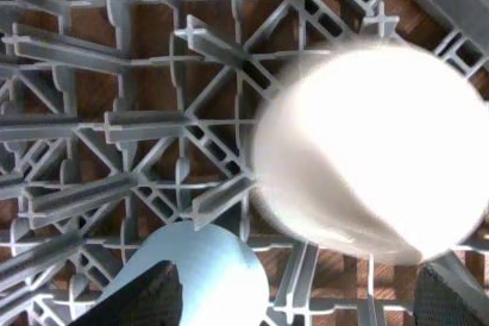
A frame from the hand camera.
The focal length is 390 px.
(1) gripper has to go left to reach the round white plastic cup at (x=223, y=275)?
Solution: yes
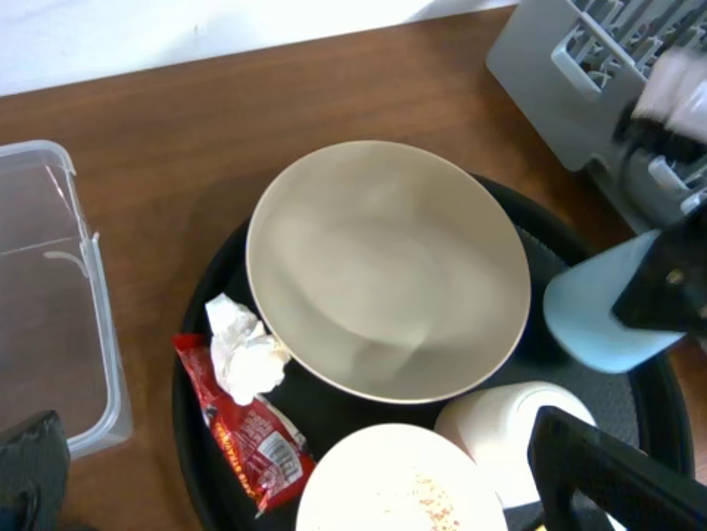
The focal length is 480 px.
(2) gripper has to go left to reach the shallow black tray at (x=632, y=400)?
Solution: no
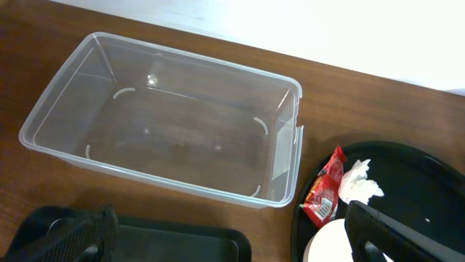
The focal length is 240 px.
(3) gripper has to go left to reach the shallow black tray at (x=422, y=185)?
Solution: no
